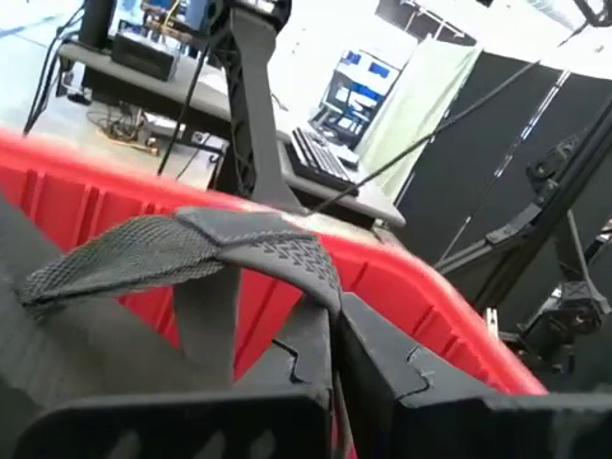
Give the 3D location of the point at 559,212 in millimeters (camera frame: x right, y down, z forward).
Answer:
(330, -22, 544)

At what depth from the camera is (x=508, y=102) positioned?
10.092 feet

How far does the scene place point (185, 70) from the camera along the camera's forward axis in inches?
36.33

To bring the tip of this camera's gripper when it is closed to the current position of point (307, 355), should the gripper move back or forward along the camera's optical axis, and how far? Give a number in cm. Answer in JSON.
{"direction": "back", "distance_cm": 4.0}

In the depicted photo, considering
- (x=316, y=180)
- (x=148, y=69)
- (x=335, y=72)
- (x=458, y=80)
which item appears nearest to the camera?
(x=148, y=69)

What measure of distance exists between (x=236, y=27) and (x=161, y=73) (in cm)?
40.2

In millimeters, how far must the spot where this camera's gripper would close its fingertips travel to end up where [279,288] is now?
176

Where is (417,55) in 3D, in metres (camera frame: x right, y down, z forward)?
(1.061, -1.659, 3.962)

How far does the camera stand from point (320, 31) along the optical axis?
393.9 cm

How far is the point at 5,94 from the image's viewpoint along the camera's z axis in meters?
3.076

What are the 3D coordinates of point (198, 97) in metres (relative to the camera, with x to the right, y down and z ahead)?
(-0.214, -0.262, 0.814)

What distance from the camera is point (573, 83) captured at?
2696 millimetres

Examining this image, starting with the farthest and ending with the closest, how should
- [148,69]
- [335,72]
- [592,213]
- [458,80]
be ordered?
[335,72] → [458,80] → [592,213] → [148,69]

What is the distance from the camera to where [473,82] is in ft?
11.138

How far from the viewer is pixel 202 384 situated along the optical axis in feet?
0.432

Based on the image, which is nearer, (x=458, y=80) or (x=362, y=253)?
(x=362, y=253)

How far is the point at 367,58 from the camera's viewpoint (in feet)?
13.591

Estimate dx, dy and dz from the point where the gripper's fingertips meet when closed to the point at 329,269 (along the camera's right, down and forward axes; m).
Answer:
(-0.001, -0.010, -0.005)

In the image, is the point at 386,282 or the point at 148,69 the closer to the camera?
the point at 386,282

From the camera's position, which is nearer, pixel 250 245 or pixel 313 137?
pixel 250 245

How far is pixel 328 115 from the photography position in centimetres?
435.1

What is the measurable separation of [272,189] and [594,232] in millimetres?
2604

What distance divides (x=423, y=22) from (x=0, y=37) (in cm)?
426.3

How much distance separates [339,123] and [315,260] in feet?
14.622

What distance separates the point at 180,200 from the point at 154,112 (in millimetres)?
654

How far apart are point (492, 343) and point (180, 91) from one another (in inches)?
29.09

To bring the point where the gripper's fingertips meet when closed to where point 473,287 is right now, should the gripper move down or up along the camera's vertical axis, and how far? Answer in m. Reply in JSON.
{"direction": "down", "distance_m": 0.068}
